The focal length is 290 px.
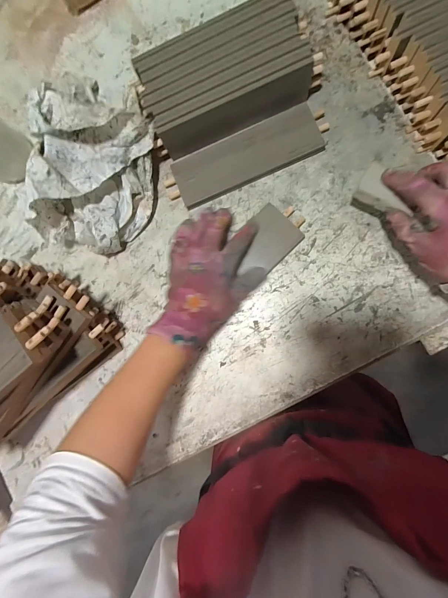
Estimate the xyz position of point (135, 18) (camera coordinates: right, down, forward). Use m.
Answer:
(-0.133, -0.422, 0.434)

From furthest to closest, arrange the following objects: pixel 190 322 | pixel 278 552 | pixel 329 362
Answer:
pixel 329 362, pixel 190 322, pixel 278 552

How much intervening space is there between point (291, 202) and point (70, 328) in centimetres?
32.2

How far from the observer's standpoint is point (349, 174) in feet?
1.273

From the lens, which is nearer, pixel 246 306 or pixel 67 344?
pixel 67 344

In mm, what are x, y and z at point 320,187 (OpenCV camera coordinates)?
(132, -151, 392)

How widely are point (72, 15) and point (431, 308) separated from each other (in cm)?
67.1

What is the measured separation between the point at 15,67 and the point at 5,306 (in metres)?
0.411

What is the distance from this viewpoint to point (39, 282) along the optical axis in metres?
0.351

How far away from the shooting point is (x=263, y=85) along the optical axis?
0.354 m

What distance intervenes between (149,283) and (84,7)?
1.424ft

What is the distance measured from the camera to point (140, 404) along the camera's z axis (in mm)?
278

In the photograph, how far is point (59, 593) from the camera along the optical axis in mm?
180

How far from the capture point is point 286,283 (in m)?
0.389

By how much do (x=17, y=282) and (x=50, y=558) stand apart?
0.879 ft

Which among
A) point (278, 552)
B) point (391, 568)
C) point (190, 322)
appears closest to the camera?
point (391, 568)

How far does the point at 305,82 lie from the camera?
1.205 feet

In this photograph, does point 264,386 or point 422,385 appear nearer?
point 264,386

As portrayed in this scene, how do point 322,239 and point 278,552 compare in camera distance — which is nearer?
point 278,552

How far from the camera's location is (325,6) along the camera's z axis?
40.2cm

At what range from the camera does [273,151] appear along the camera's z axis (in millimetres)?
390

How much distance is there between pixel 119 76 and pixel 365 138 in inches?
14.60

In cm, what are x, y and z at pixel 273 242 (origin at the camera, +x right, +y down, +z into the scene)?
(6.5, -7.5, 38.3)
